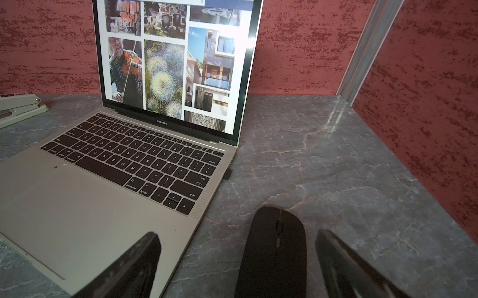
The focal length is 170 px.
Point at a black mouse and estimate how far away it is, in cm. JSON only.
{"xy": [272, 271], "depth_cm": 15.0}
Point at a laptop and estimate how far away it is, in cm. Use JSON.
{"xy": [123, 176], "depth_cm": 23.1}
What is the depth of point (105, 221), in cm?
18.8
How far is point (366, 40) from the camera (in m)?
0.367
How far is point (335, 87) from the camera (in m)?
0.450
